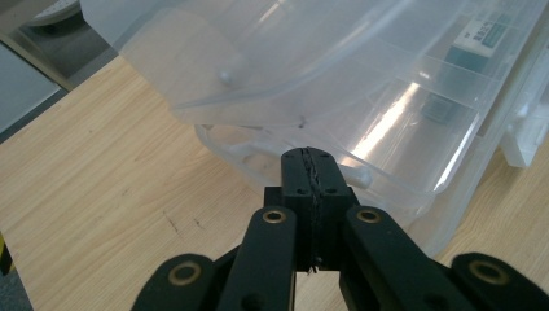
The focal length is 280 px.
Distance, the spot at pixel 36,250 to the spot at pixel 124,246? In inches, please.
4.1 in.
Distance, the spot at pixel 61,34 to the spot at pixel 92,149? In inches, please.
64.7 in.
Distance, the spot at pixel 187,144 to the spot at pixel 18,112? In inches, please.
51.0 in.
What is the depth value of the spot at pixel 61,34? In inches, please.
60.2 in.
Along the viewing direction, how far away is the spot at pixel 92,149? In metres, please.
0.351 m.
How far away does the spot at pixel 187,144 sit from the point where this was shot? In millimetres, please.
329 mm.
